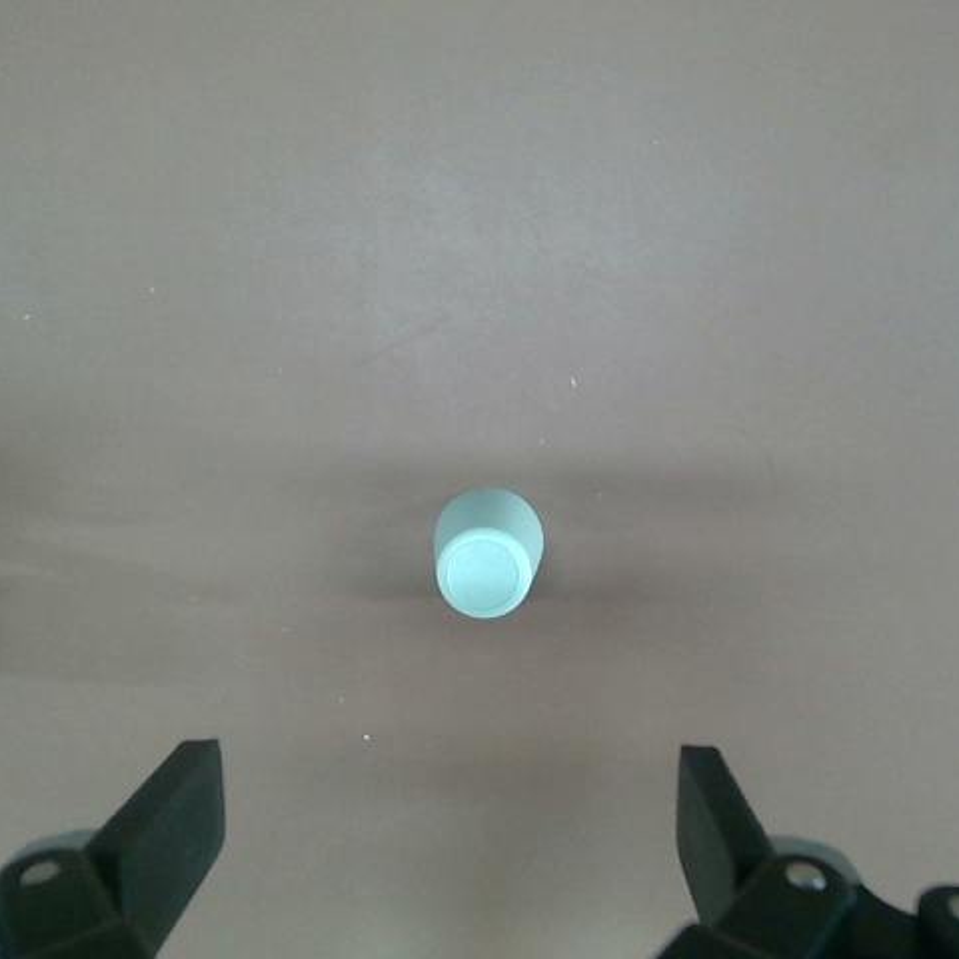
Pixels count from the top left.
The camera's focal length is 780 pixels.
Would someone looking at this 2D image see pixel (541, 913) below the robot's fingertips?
yes
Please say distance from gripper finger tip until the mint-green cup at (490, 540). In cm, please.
29.2 centimetres
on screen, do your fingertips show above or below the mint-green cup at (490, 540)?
below
